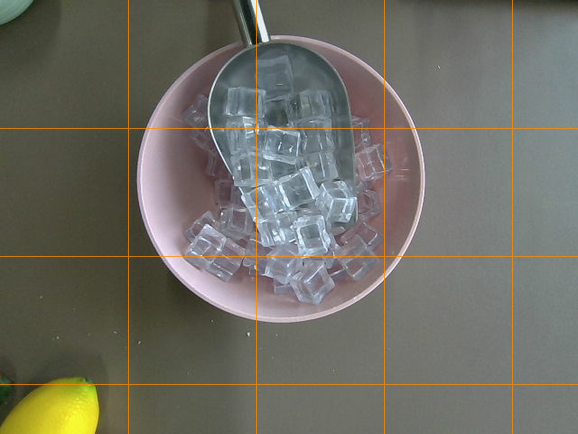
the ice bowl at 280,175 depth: 11.7 inches
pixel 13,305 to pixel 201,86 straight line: 10.4 inches
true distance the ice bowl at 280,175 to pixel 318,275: 3.0 inches
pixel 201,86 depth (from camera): 12.1 inches
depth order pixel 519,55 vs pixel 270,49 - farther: pixel 519,55
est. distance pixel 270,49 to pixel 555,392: 15.5 inches
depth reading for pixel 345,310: 15.1 inches
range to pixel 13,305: 14.8 inches
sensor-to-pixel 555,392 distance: 15.2 inches
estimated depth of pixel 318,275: 12.0 inches
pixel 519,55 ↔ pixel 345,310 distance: 11.5 inches
